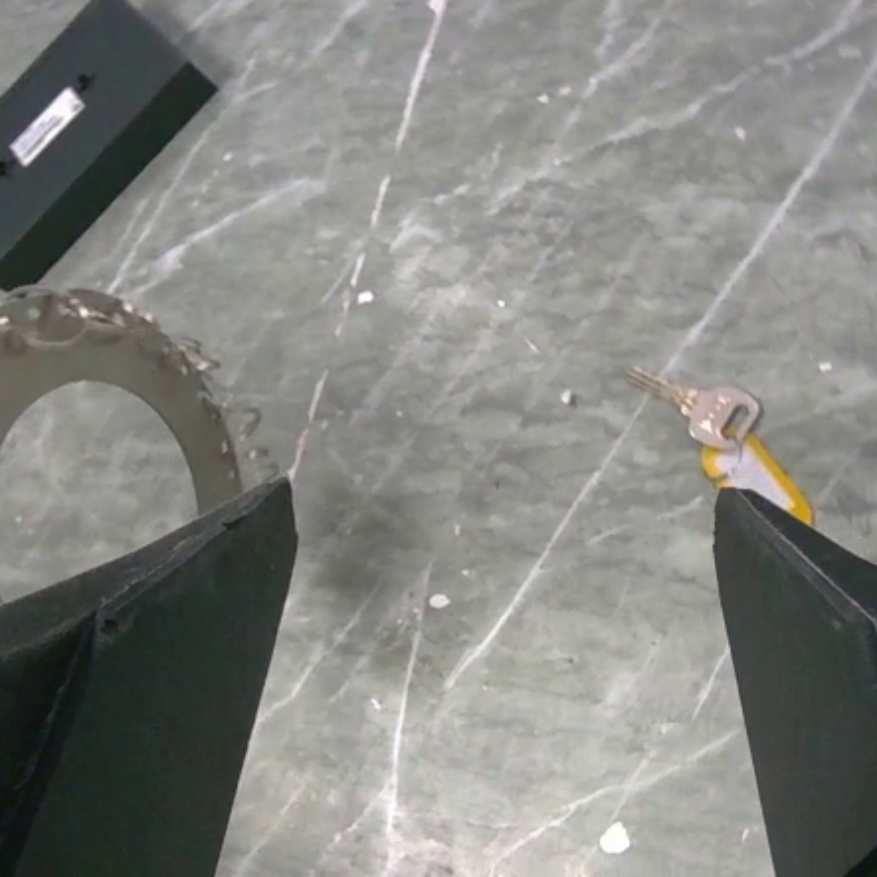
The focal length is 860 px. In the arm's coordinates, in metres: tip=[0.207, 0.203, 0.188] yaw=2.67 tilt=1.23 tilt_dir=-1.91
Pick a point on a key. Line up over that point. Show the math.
Key: at (723, 410)
Where the gripper would land: (696, 607)
Gap right in the picture ≈ 0.016 m
Gap up in the picture ≈ 0.071 m
Picture right, in the arm's axes = (cos(yaw), sin(yaw)) = (cos(2.67), sin(2.67)) = (-0.891, 0.454)
Picture up, in the arm's axes = (-sin(yaw), cos(yaw)) = (-0.454, -0.891)
Move = gap right × picture right + gap up × picture up = 0.016 × (-0.891, 0.454) + 0.071 × (-0.454, -0.891) = (-0.046, -0.056) m
Target = tip + move = (0.207, 0.203) + (-0.046, -0.056) = (0.161, 0.147) m
Distance to move = √((-0.046)² + (-0.056)²) = 0.072 m
Lined up already (within 0.02 m)? 0.072 ≥ 0.02, so no
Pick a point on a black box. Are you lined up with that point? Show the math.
Black box: at (94, 109)
Where the gripper would land: (696, 607)
Gap right in the picture ≈ -0.300 m
Gap up in the picture ≈ 0.266 m
Picture right, in the arm's axes = (cos(yaw), sin(yaw)) = (cos(2.67), sin(2.67)) = (-0.891, 0.454)
Picture up, in the arm's axes = (-sin(yaw), cos(yaw)) = (-0.454, -0.891)
Move = gap right × picture right + gap up × picture up = -0.300 × (-0.891, 0.454) + 0.266 × (-0.454, -0.891) = (0.147, -0.373) m
Target = tip + move = (0.207, 0.203) + (0.147, -0.373) = (0.354, -0.170) m
Distance to move = √(0.147² + (-0.373)²) = 0.401 m
Lined up (within 0.02 m)? 0.401 ≥ 0.02, so no
